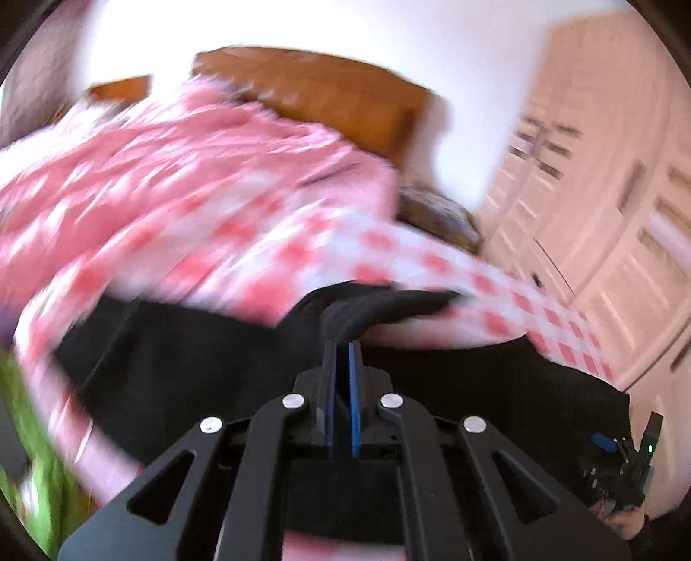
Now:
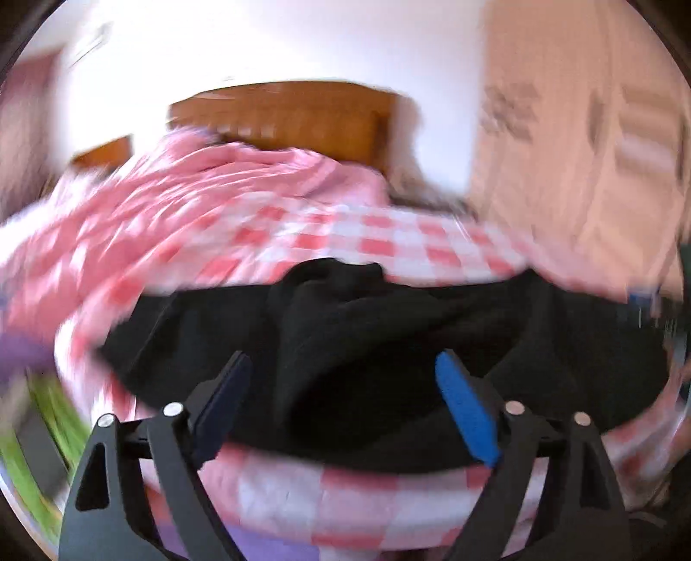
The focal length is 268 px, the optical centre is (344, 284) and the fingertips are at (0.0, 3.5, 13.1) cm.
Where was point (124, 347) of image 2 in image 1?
[79, 356]
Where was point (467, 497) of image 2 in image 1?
out of view
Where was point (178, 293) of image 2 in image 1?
[140, 302]
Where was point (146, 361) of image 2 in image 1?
[102, 380]
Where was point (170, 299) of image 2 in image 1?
[130, 308]
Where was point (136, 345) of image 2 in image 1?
[93, 357]
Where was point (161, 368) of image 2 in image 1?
[118, 393]
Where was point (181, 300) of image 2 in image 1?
[140, 314]
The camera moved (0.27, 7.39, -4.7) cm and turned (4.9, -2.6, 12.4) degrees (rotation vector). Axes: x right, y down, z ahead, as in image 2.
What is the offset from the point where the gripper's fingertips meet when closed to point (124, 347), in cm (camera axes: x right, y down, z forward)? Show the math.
Same point in image 1: (79, 356)
Lens distortion: too large to triangulate
Depth ≈ 20.7 cm
Right of the camera ≈ -23.5 cm
Down from the camera ≈ 6.7 cm
From the fingertips = (right, down, depth) - fingertips = (-23.5, 6.7, 20.7) - (0.0, 3.5, 13.1) = (-23.5, 3.2, 7.6) cm
Would the fingertips close on that exact spot? no
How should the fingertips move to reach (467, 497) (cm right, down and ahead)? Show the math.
Same point in image 1: out of view, so can't triangulate
Depth ≈ 14.0 cm
Right of the camera ≈ 9.5 cm
Down from the camera ≈ 16.5 cm
From the fingertips = (right, down, depth) - fingertips = (9.5, 16.5, 14.0) - (0.0, 3.5, 13.1) = (9.5, 13.0, 0.9) cm
Would the fingertips close on that exact spot? no
